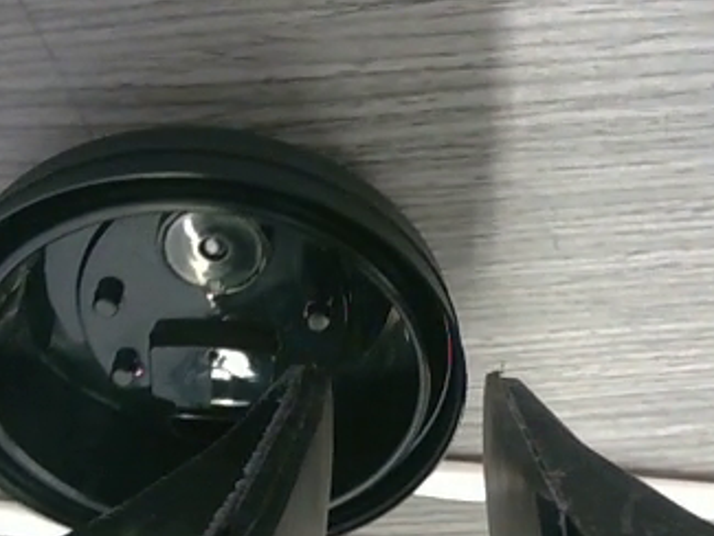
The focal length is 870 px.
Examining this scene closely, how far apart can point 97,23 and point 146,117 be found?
0.017m

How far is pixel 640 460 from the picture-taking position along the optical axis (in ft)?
0.646

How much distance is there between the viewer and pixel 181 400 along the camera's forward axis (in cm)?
16.2

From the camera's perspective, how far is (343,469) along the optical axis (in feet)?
0.538

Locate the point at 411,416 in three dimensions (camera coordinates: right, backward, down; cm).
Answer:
(1.0, -15.6, 2.7)

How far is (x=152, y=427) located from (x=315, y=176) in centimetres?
6.3

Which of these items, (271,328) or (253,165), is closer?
(253,165)

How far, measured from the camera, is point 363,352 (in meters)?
0.156

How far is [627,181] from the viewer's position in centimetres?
15.4

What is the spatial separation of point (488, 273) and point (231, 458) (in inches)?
3.17

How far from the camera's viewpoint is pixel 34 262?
0.487 ft

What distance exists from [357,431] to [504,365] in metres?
0.038

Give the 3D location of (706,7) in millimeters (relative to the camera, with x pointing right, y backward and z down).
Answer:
(56, -135, -42)

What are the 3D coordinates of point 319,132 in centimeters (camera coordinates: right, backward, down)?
(-0.6, -15.2, -2.3)

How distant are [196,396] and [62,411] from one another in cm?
2.5

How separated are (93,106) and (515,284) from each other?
0.275 ft

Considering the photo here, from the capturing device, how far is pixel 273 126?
5.97 inches

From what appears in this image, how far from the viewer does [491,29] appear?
5.50 inches

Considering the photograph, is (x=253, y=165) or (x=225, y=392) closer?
(x=253, y=165)

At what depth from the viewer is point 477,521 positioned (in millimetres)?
211
